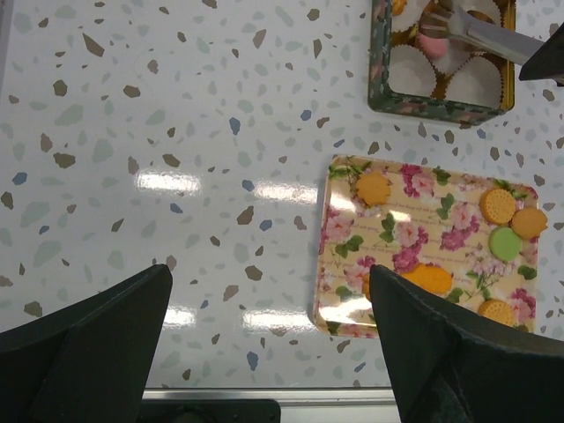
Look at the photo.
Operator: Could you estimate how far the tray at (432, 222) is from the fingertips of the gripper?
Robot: 347 millimeters
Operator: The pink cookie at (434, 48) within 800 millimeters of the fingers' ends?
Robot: Yep
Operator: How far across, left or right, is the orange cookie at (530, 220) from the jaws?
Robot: Right 324 millimeters
